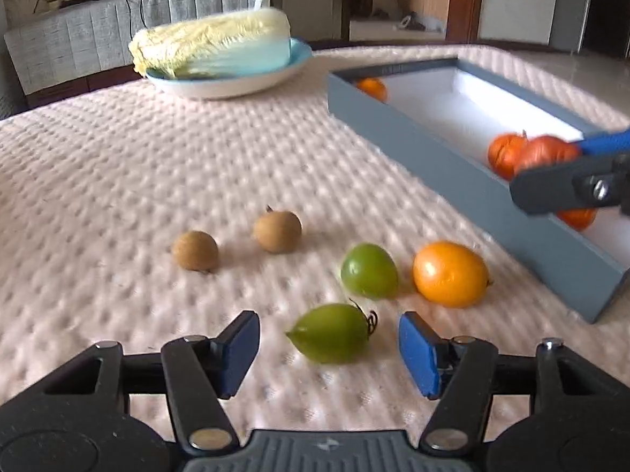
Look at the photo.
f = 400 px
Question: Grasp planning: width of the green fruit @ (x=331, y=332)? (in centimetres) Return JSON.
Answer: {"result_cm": 3.0}

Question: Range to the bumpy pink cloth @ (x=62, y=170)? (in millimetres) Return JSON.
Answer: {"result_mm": 299}

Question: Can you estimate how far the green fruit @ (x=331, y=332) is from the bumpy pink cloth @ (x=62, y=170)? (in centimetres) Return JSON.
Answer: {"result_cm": 29.2}

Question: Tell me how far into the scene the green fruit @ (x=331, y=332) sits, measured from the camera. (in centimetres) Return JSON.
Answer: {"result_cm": 16.0}

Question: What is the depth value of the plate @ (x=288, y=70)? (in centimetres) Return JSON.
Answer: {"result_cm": 40.7}

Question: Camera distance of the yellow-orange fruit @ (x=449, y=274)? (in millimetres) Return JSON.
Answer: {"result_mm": 183}

